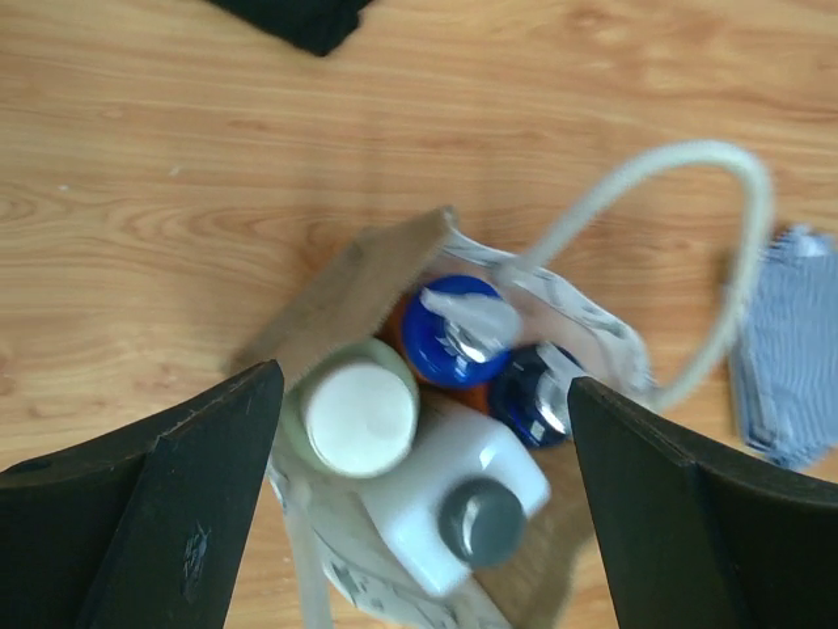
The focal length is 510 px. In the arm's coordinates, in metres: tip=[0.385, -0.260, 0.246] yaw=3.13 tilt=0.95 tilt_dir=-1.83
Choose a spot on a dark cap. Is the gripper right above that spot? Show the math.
Dark cap: at (481, 520)
Spot straight below the gripper: (373, 367)
Error right in the picture ~ 0.041 m
Error up in the picture ~ -0.062 m
Picture right, in the arm's axes = (cos(yaw), sin(yaw)) = (cos(3.13), sin(3.13)) = (-1.000, 0.012)
Picture up, in the arm's axes = (-sin(yaw), cos(yaw)) = (-0.012, -1.000)
Move = error right * picture right + error up * picture up = 0.041 * (-1.000, 0.012) + (-0.062) * (-0.012, -1.000) = (-0.040, 0.062) m
Target = tip + move = (0.385, -0.260) + (-0.040, 0.062) = (0.345, -0.198) m
Length of the move = sqrt((-0.040)**2 + 0.062**2) = 0.074 m
Lined up (within 0.02 m)? 0.074 >= 0.02, so no
